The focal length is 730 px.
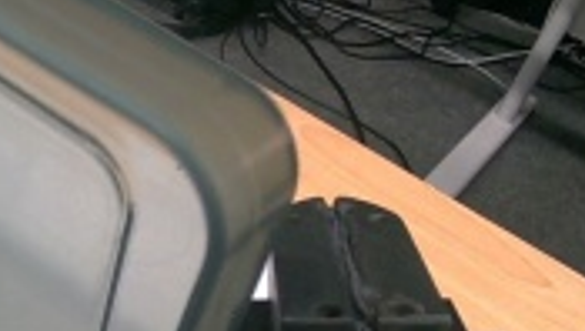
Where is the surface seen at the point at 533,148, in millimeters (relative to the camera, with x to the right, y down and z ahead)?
(518, -34, 1594)

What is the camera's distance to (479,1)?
198.2cm

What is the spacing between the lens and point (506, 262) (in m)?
0.33

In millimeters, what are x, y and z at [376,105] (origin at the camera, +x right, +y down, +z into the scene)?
(177, -126, 1572)

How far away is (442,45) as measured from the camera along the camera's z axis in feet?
6.02

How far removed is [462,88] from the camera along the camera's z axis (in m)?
1.72

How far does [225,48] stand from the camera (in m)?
1.57

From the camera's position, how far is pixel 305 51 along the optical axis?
164.9cm

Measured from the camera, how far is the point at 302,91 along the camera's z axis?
1.53 meters

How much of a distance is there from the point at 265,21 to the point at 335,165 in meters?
1.38

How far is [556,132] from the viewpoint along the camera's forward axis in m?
1.67

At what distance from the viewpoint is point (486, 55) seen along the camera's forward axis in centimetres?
185.0

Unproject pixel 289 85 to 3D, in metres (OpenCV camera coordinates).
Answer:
(-0.008, -0.166, 1.538)
